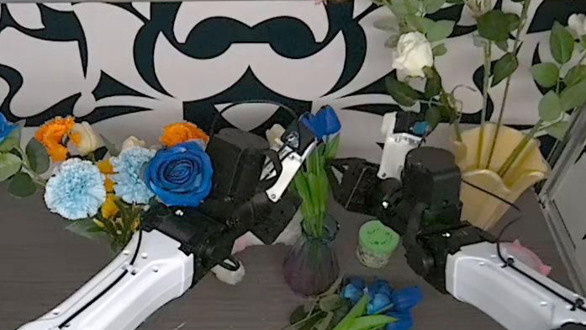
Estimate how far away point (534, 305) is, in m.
0.586
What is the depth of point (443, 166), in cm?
72.4
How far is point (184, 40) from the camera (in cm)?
104.5
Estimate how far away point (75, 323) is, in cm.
53.0
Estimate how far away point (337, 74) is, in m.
1.097
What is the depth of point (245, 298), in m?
1.078
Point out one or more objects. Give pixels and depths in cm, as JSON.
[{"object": "dark purple glass vase", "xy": [312, 266], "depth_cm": 103.3}]
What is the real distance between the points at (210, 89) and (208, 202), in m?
0.494
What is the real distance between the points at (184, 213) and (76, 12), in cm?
52.2
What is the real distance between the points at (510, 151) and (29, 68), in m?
0.801
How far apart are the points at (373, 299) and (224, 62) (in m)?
0.461
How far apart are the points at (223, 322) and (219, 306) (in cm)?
3.4
